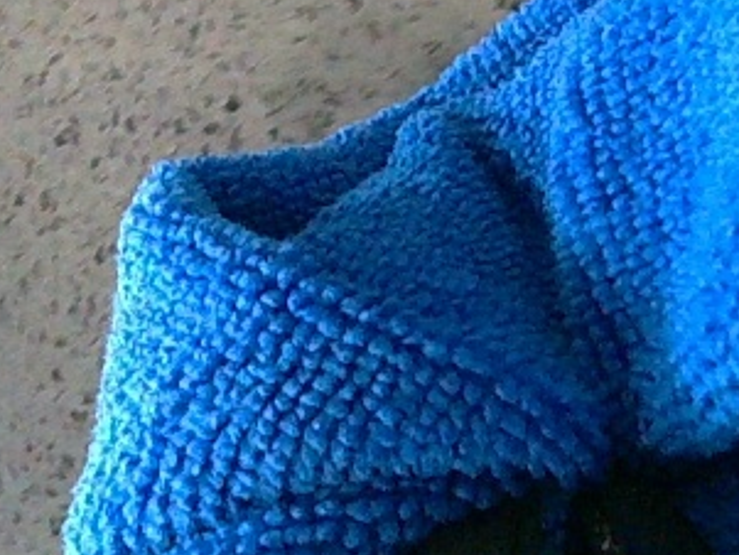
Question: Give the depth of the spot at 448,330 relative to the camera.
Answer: about 8.5 cm

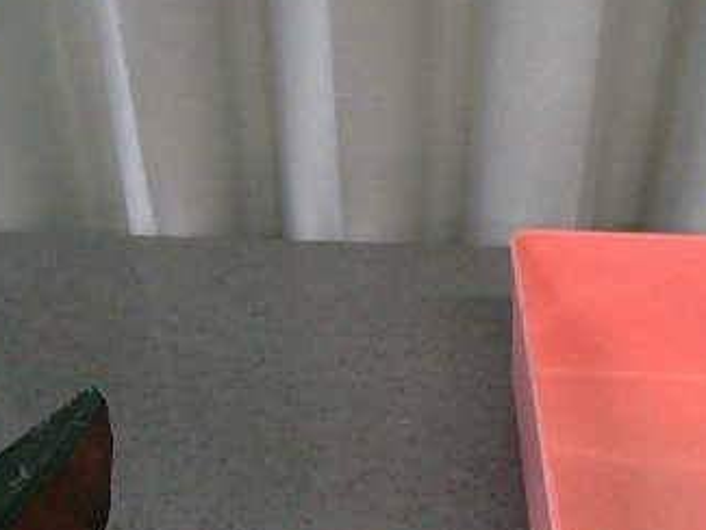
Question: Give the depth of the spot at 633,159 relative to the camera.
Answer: about 72.2 cm

